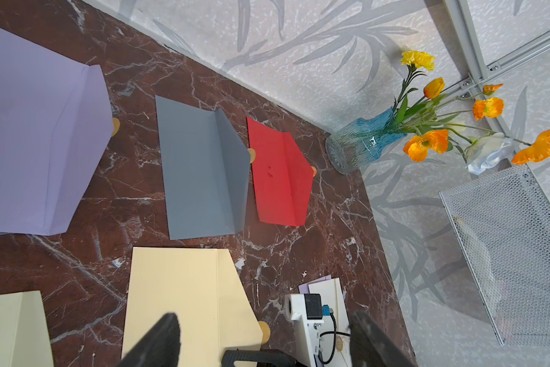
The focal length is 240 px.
> Is it a move to the right to line the TCP up with the cream paper envelope at x=185, y=282? (yes/no)
No.
> Quick check: fingertips to the cream paper envelope at x=185, y=282, along the approach axis, how far? Give it in mm.
171 millimetres.
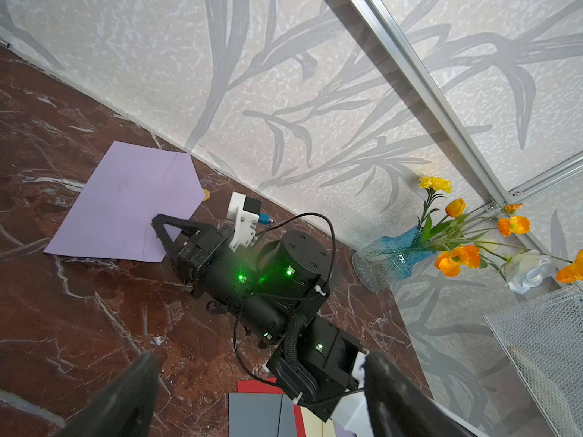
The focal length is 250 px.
> Is it a move to the right to line the TCP up with the purple envelope at x=144, y=182? (yes/no)
No.
> Quick check: fingertips to the purple envelope at x=144, y=182, along the approach axis, how far? Give it in mm.
295 millimetres.
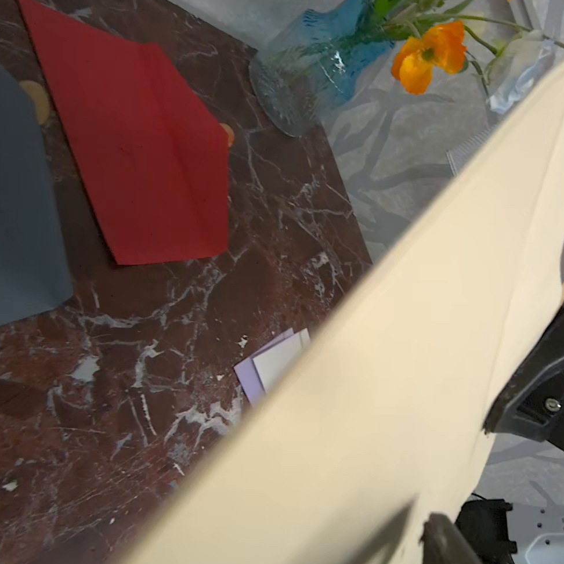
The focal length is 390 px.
> Is it a move to the right to line the TCP up with the red envelope? (yes/no)
No.
> Quick check: fingertips to the red envelope, along the approach axis, how far? Give it in mm.
354 millimetres.
